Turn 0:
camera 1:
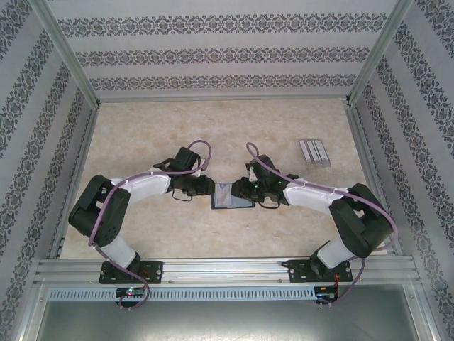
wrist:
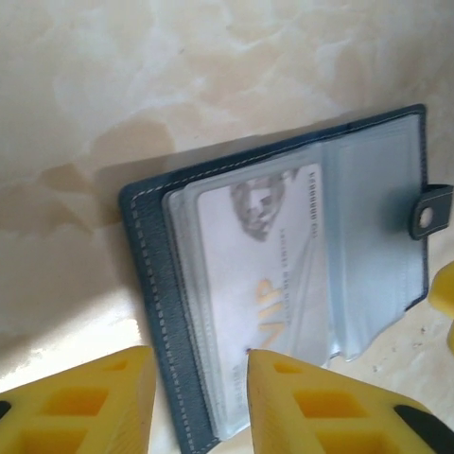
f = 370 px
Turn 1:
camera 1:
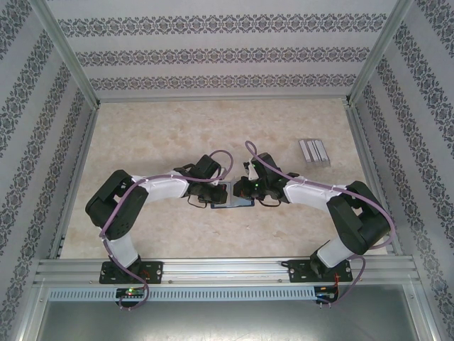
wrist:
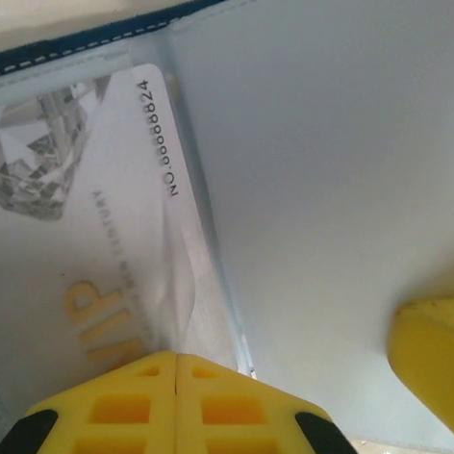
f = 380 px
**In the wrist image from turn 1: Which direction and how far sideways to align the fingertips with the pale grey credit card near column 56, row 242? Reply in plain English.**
Roughly 23 mm to the left.

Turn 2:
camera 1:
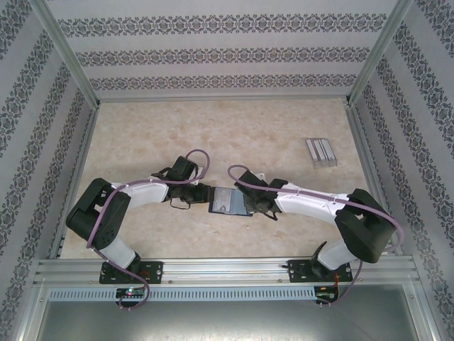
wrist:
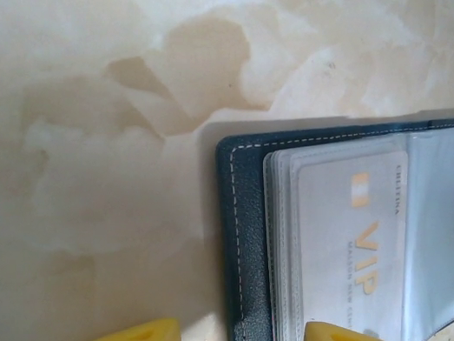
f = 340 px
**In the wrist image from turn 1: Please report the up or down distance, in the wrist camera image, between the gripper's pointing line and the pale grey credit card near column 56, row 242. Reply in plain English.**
Nudge it 39 mm up.

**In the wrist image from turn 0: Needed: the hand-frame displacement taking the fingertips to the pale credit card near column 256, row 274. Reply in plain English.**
Estimate: 19 mm to the right, 2 mm up and 39 mm forward.

